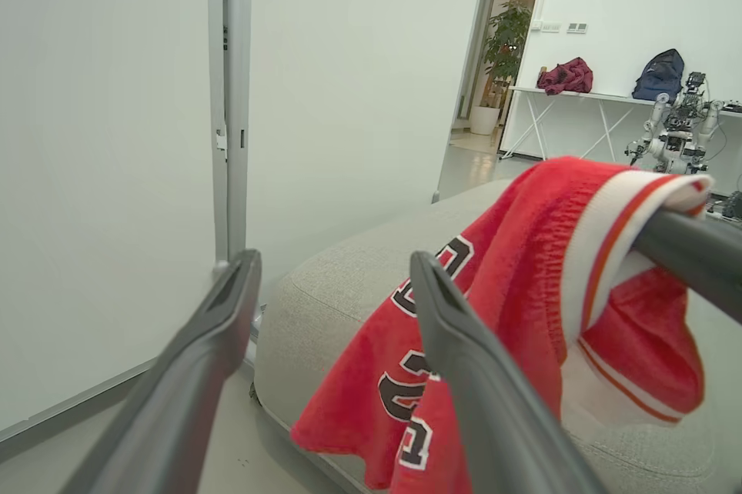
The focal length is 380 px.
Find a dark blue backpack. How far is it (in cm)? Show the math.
Pixel: (661, 75)
Edges: (655, 100), (662, 52)
Size in the image = √((662 - 655)² + (100 - 52)²) = 49 px
Physical size ≈ 37.2 cm
Distance from the camera = focal length × physical size / size in the image = 380 × 37.2 / 49 = 288.5 cm
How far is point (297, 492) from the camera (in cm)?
58.7
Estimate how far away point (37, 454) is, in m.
0.591
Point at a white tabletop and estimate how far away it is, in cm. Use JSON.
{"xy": [604, 97], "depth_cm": 312.6}
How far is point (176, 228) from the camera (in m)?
0.674
